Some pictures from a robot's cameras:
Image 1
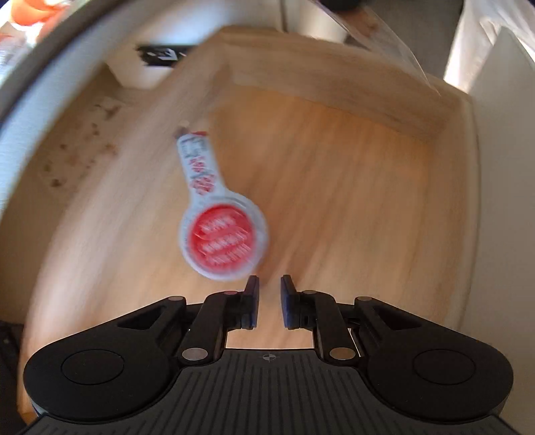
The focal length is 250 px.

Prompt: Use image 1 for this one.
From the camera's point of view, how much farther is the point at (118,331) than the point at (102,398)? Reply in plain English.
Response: Compared with the point at (102,398), the point at (118,331) is farther from the lens by 0.027 m.

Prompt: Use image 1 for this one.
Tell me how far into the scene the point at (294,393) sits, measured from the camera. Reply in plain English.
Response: In camera coordinates, the point at (294,393) has a depth of 0.048 m.

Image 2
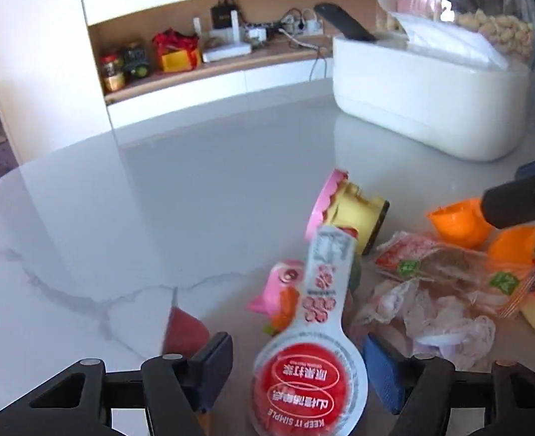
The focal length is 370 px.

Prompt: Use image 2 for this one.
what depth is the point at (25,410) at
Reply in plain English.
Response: The camera is separated from the point at (25,410) by 0.062 m.

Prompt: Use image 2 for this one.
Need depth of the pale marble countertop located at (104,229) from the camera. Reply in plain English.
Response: Looking through the camera, the pale marble countertop located at (104,229) is about 0.381 m away.

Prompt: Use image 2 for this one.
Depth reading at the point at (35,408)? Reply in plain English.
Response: From the look of it, the point at (35,408) is 0.063 m from the camera.

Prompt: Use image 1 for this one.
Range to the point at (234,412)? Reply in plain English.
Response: Looking through the camera, the point at (234,412) is about 0.042 m away.

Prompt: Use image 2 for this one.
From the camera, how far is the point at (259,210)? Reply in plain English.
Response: The point at (259,210) lies at roughly 0.368 m from the camera.

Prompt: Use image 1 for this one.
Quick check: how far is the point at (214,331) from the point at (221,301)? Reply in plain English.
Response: The direct distance between the point at (214,331) and the point at (221,301) works out to 0.022 m.

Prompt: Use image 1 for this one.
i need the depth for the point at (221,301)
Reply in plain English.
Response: From the lens, the point at (221,301) is about 0.092 m away.

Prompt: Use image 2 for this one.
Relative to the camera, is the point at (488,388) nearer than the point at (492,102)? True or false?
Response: True.

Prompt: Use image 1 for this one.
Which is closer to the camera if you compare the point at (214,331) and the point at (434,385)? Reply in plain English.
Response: From the camera's viewpoint, the closer of the point at (214,331) and the point at (434,385) is the point at (434,385).

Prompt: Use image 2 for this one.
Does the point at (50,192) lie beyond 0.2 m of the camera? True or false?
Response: True.

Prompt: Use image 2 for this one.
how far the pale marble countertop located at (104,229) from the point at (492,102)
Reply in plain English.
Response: The vector from the pale marble countertop located at (104,229) to the point at (492,102) has a length of 0.435 m.

